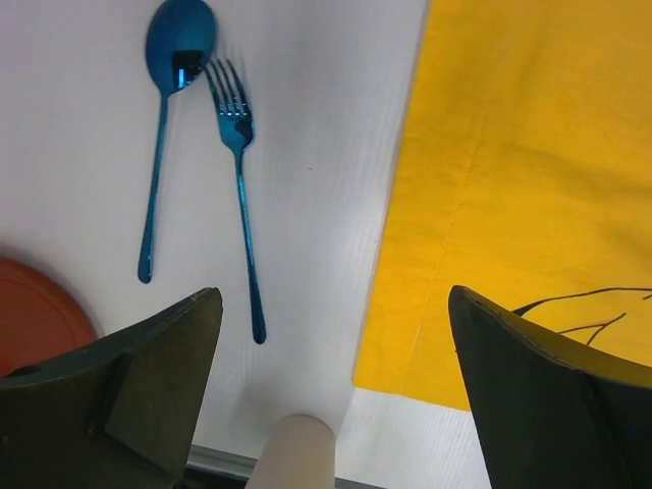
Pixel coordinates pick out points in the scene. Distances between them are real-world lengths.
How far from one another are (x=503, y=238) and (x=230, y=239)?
18.9 centimetres

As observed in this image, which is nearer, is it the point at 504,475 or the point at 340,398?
the point at 504,475

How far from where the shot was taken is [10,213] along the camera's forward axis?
312 millimetres

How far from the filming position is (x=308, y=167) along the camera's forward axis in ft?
0.852

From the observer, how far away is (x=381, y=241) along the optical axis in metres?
0.275

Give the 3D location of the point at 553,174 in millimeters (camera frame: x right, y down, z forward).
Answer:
(134, -42, 237)

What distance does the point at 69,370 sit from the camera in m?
0.073

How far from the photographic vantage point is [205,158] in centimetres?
26.8

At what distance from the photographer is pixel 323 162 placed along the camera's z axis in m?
0.256

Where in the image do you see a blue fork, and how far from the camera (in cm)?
(240, 183), 27.0 cm

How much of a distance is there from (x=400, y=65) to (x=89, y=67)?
0.198 metres

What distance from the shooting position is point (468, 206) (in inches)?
9.99

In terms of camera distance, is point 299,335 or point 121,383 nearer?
point 121,383

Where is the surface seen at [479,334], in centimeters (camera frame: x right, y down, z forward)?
(4.4, 2.6, 11.7)

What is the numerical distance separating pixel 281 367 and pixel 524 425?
270mm

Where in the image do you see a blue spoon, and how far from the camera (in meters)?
(163, 132), 0.263 meters

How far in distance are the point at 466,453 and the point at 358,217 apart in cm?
24.3

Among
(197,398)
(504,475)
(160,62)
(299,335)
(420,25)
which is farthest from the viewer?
(299,335)

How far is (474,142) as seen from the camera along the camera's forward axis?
23.7cm
